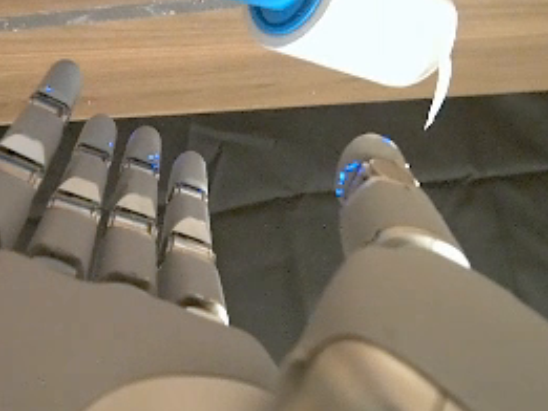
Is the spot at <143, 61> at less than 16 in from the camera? Yes.
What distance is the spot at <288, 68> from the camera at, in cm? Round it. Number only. 37
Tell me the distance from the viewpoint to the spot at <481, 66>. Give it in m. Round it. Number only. 0.44
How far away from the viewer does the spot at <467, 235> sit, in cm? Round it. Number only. 53
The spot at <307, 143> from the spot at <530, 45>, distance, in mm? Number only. 189
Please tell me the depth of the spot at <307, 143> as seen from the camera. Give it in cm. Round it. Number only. 51
